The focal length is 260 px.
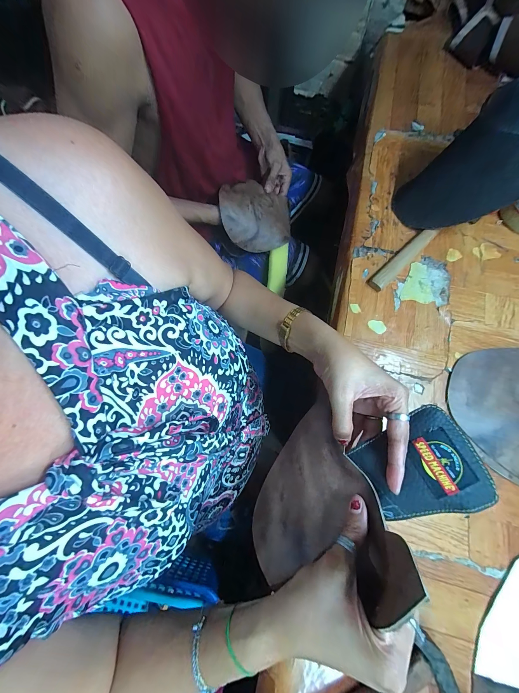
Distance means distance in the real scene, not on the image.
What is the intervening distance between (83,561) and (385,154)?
2.381 ft

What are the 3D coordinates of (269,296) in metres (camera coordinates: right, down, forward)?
(0.013, -0.068, 0.357)

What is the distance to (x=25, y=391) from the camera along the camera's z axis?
14.1cm

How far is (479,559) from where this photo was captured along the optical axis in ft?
1.071

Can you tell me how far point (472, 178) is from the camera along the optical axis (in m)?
0.371

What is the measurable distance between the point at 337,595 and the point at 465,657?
26.8 cm

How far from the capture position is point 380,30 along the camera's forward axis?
769 mm

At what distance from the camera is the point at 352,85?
895 millimetres

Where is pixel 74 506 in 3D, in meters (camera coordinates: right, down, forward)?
(-0.118, 0.102, 0.167)

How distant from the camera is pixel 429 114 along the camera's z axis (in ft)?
1.898

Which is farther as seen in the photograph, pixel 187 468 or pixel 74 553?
pixel 187 468

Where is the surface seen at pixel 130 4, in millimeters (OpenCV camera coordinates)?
(-159, -423, 324)

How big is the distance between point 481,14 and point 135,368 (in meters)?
0.996

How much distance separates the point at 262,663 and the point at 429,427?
236 mm

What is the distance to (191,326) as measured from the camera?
23.5 centimetres

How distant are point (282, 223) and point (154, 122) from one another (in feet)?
1.033

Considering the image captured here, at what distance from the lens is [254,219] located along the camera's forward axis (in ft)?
1.998

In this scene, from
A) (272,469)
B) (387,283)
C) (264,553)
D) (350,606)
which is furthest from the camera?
(387,283)

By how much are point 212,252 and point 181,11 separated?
34.9 cm

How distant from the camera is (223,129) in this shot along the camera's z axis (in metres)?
0.607

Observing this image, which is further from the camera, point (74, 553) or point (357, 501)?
point (357, 501)

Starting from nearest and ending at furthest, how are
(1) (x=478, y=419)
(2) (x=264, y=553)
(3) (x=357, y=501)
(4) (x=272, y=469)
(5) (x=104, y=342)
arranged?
(5) (x=104, y=342)
(3) (x=357, y=501)
(2) (x=264, y=553)
(4) (x=272, y=469)
(1) (x=478, y=419)
